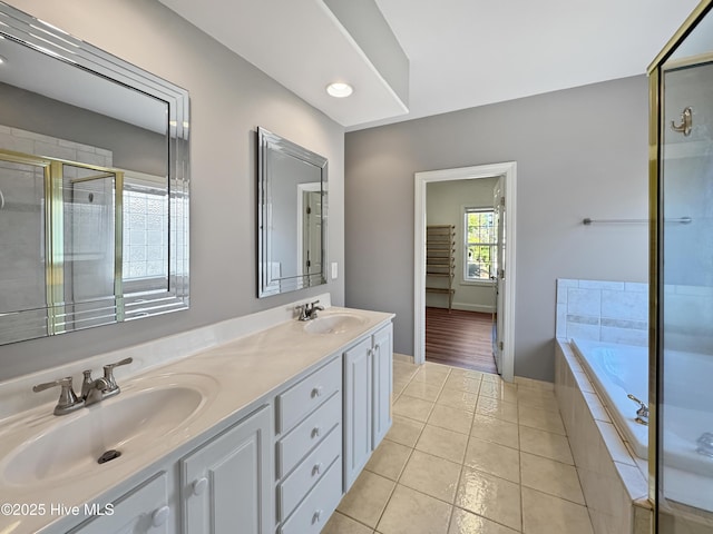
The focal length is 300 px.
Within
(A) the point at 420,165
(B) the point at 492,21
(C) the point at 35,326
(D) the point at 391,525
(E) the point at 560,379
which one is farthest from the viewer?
(A) the point at 420,165

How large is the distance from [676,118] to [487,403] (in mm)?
2207

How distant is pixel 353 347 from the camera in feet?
5.00

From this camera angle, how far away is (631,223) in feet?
7.84

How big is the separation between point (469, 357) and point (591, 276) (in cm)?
152

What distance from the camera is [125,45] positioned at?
1104mm

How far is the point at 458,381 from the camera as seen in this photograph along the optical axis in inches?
113

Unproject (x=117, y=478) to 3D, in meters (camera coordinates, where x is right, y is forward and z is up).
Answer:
(-0.48, 0.61, -0.43)

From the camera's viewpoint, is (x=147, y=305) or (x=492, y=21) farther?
(x=492, y=21)

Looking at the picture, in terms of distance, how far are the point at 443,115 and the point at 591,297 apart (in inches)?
84.5

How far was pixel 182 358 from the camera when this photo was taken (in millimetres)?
1271

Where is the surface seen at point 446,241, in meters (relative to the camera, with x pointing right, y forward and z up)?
(1.77, 5.89, 0.49)

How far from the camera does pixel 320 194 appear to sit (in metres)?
2.22

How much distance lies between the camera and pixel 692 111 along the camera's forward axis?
104 cm

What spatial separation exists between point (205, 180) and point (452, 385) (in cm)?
261

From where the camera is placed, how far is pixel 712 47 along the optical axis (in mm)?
912

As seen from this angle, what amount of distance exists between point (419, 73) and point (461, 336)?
3.33m

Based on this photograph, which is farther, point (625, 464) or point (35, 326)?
point (625, 464)

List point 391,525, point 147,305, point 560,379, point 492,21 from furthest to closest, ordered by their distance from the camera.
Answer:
point 560,379, point 492,21, point 391,525, point 147,305

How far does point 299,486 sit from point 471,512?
3.08 feet

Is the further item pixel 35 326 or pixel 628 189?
pixel 628 189

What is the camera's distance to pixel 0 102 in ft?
2.72

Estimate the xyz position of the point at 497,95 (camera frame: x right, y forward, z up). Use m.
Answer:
(1.24, 2.63, 1.52)
